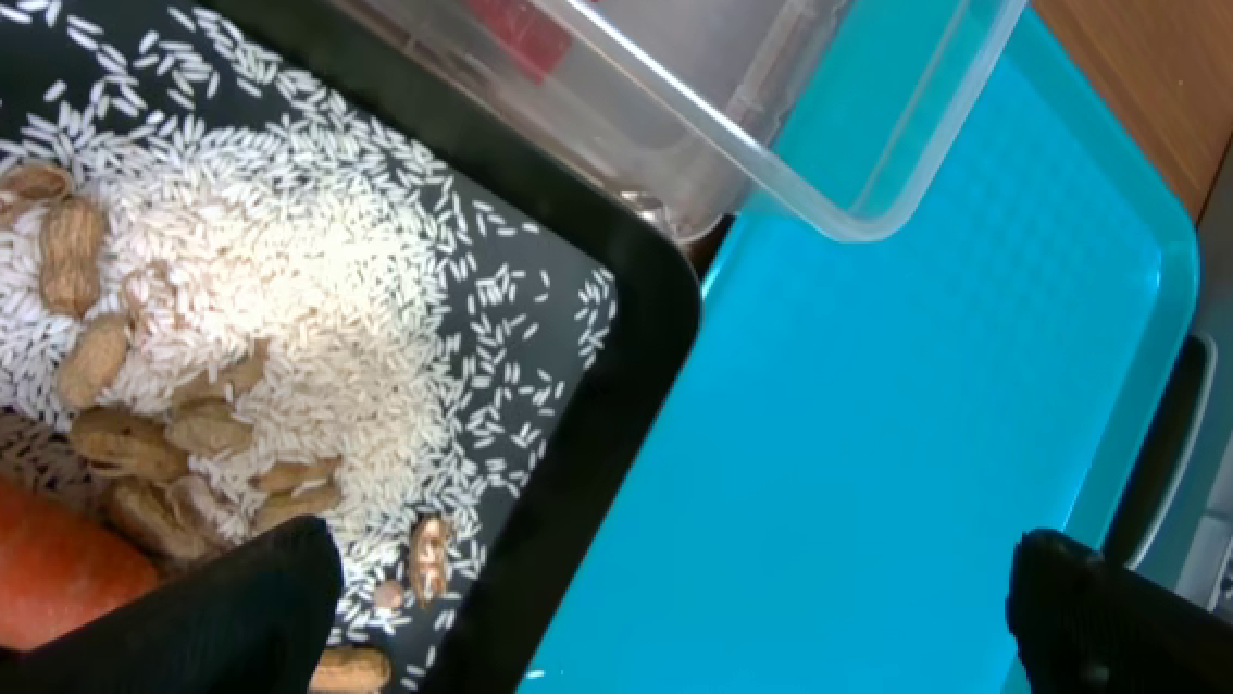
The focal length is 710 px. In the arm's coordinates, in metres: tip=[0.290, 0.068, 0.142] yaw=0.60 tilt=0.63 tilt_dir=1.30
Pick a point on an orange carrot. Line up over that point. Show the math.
Orange carrot: at (61, 571)
Where the gripper would land: (446, 379)
Offset right in the image ≈ -0.091 m
Offset up in the image ≈ -0.034 m
Image right, in the arm's axes = (cos(yaw), sin(yaw)) = (cos(0.60), sin(0.60)) = (0.825, 0.565)
Image up, in the arm's axes = (-sin(yaw), cos(yaw)) = (-0.565, 0.825)
Move = offset right · image right + offset up · image up = -0.091 · (0.825, 0.565) + (-0.034) · (-0.565, 0.825) = (-0.056, -0.079) m
New position = tip + move = (0.290, 0.068) + (-0.056, -0.079) = (0.234, -0.011) m
Length of the move = √((-0.056)² + (-0.079)²) = 0.097 m
Lined up before the move (within 0.02 m)? 0.097 ≥ 0.02, so no
